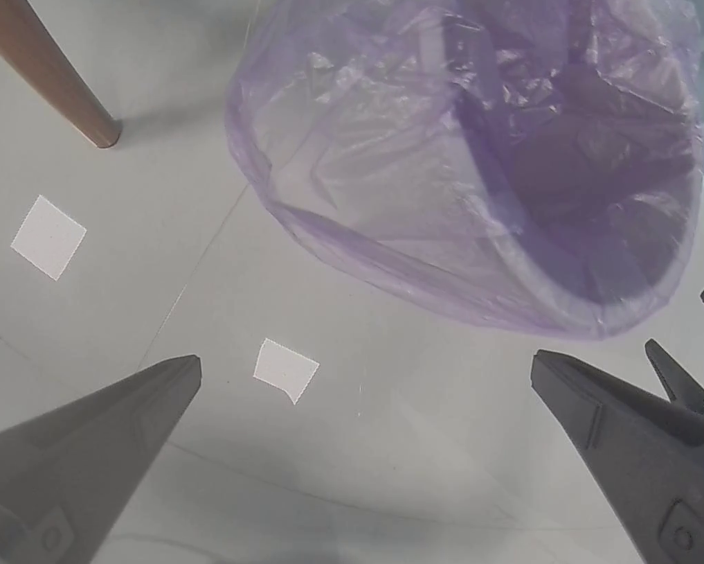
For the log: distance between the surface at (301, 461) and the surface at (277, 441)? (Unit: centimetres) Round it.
4 cm.

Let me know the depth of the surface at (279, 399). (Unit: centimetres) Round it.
36 cm.

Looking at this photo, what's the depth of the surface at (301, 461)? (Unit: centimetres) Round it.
37 cm.

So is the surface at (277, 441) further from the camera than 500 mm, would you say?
No.

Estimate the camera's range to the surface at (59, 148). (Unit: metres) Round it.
0.26 m.

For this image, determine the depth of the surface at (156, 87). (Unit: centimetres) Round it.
27 cm.

